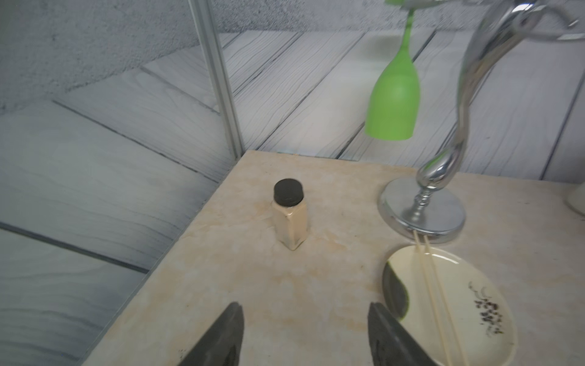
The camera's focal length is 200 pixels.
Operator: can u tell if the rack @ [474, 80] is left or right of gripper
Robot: right
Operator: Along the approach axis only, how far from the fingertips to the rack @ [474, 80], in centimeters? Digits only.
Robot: 20.5
